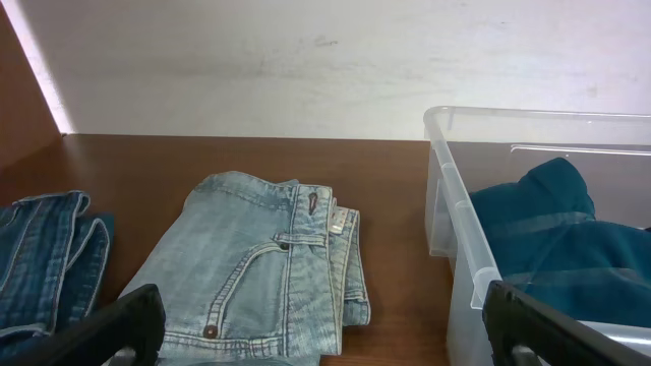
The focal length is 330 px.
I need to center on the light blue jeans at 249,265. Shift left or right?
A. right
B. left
B
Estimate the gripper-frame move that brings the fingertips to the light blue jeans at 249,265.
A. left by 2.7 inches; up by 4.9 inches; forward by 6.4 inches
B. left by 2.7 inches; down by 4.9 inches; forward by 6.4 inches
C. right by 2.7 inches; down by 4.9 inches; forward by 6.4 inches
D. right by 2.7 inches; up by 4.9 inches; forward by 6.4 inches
B
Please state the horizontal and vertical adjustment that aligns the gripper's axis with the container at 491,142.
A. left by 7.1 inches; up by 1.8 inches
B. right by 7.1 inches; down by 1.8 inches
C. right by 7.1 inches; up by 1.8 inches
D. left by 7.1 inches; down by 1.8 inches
B
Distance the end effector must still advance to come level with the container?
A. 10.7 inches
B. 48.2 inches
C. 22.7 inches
A
